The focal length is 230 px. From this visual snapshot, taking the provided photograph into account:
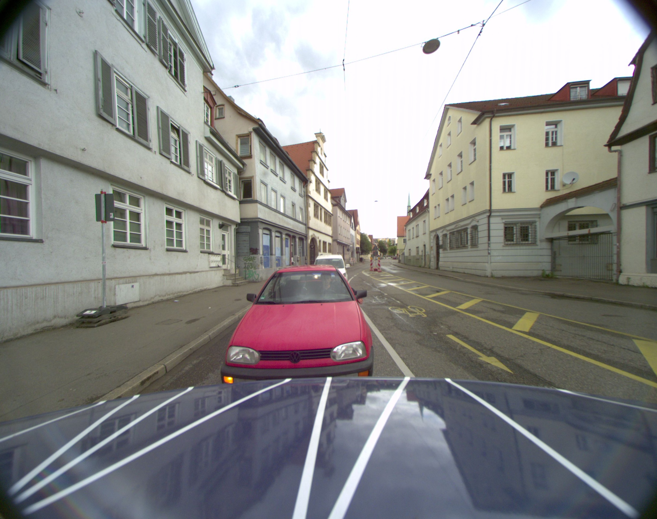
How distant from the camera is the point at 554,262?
1475cm

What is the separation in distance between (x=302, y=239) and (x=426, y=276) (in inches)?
470

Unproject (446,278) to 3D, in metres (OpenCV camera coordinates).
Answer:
(8.79, 1.23, 17.43)

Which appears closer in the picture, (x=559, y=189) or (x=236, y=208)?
(x=236, y=208)

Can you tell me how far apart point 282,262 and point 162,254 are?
1029 centimetres

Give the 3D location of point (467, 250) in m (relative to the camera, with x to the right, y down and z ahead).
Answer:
(11.01, -0.95, 18.46)

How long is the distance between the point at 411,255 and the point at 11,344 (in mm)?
39063

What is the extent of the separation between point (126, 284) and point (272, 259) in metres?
9.83

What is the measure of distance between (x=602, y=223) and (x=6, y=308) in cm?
2552

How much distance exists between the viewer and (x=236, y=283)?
40.9ft

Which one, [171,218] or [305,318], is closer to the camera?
[305,318]

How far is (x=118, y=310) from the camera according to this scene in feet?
20.3

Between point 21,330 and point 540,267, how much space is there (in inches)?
877

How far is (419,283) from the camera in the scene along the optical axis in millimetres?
14322

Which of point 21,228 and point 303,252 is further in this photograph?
point 303,252

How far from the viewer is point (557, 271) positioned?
49.2 feet

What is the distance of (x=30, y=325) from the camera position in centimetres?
436

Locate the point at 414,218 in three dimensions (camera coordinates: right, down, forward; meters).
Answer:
(13.00, -6.75, 35.51)

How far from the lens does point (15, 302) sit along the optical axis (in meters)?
4.16

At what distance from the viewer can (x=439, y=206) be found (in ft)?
80.1

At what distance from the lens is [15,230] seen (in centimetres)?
452

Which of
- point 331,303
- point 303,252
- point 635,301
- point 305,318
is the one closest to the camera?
point 305,318

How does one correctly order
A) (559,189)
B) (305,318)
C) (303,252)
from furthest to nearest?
(303,252) > (559,189) > (305,318)
